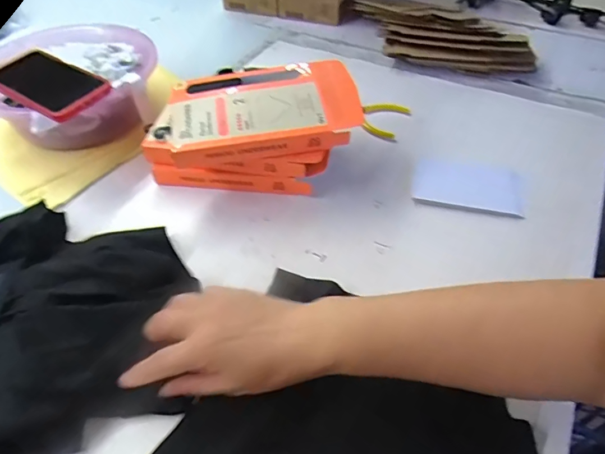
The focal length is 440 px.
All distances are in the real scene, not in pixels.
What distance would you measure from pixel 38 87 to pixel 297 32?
0.453 m

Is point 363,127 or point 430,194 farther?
point 363,127

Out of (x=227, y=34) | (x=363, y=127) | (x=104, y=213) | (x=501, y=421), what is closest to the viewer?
(x=501, y=421)

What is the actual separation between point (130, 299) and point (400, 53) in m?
0.578

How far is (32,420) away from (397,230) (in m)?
0.374

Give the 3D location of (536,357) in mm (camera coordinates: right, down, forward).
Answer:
(156, 86, 301)

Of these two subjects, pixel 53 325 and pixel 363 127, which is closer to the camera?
pixel 53 325

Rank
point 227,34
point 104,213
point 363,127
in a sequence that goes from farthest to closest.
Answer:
point 227,34 → point 363,127 → point 104,213

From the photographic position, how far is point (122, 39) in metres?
0.622

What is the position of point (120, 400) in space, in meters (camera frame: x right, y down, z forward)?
(-0.144, 0.137, 0.345)

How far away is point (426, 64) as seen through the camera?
2.349 ft

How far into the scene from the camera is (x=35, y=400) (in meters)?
0.321

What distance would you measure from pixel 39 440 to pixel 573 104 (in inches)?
29.88

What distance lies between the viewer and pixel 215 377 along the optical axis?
323 millimetres

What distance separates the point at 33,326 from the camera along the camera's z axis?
347 mm

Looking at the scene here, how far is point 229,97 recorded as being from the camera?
19.88 inches

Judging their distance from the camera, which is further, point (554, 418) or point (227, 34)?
point (227, 34)

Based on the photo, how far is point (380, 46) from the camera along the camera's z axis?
2.467ft

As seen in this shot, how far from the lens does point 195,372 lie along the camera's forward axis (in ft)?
1.065

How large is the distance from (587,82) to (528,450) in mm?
593

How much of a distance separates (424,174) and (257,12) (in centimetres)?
55.3

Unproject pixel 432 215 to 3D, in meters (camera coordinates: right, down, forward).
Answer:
(0.148, -0.013, 0.509)

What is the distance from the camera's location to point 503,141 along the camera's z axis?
715 mm
